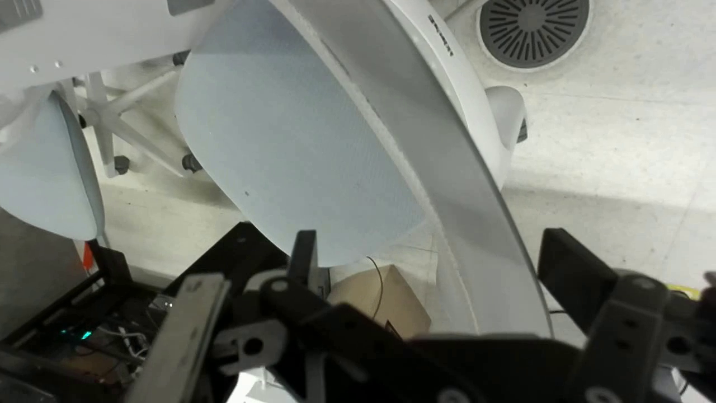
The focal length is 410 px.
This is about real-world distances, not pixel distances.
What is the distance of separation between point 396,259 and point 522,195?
1.531 feet

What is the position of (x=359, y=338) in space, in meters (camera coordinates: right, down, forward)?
(0.000, 0.029, 0.086)

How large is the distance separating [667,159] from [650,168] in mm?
39

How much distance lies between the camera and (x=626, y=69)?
931mm

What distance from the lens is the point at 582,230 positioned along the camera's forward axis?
113.7 cm

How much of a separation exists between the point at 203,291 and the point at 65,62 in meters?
0.58

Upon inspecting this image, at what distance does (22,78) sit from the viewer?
0.49 metres

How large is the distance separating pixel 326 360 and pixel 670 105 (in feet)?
3.73

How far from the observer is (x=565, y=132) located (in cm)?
104.0

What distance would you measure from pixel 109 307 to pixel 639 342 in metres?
2.28

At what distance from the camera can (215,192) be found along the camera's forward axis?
1595mm

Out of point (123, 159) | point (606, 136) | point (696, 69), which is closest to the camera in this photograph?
point (696, 69)

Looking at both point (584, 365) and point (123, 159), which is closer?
point (584, 365)

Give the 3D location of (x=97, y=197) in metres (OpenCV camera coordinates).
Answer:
(-0.730, -0.010, 1.155)

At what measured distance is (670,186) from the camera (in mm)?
1011

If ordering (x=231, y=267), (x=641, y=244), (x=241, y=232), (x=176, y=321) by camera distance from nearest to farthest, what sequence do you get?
(x=176, y=321), (x=641, y=244), (x=231, y=267), (x=241, y=232)

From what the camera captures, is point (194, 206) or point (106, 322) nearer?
point (194, 206)

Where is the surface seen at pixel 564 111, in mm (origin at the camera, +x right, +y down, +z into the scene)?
(515, -223, 1019)

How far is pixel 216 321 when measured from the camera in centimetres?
10.1

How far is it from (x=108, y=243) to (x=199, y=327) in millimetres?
2268

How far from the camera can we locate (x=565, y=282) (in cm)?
14.2

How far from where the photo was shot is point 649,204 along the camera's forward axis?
3.431ft

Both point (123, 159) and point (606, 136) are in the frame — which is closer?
point (606, 136)
